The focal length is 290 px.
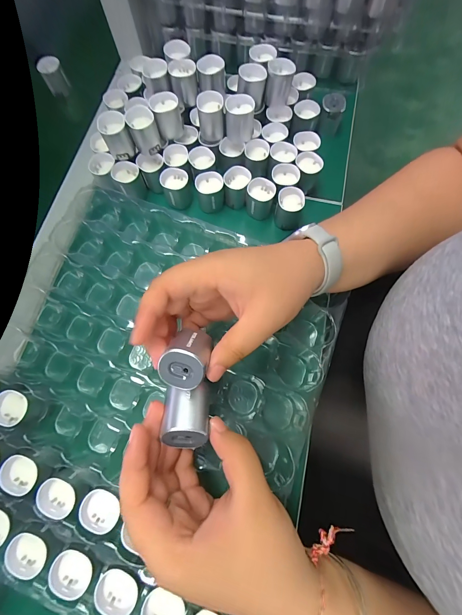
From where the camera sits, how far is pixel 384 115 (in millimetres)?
1347

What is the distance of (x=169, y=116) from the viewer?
1.008ft

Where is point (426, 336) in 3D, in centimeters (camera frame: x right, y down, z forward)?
(11.8, 1.8, 17.5)

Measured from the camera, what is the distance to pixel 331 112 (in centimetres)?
34.3

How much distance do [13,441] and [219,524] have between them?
18.5 cm

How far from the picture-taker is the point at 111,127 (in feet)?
1.00

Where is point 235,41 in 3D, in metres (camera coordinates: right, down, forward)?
(0.006, -0.353, 0.384)

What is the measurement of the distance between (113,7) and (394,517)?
0.59 meters

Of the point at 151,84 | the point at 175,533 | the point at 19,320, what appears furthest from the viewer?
the point at 151,84

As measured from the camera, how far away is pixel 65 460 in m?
0.23

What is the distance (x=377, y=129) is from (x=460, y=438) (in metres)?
1.45

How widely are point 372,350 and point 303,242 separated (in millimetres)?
97

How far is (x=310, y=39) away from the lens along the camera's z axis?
376 millimetres

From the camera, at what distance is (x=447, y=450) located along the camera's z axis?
15.5 centimetres

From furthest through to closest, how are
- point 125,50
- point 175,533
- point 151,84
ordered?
point 125,50 > point 151,84 > point 175,533

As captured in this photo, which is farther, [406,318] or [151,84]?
[151,84]

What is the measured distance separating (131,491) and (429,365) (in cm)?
18.2

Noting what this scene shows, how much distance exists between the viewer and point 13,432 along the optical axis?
0.780ft

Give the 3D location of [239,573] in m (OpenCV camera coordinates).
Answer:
(0.005, 0.143, 0.155)

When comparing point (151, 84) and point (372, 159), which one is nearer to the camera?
point (151, 84)

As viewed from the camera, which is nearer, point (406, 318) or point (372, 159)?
point (406, 318)

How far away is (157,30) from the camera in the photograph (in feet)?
1.30

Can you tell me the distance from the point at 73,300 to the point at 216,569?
256mm
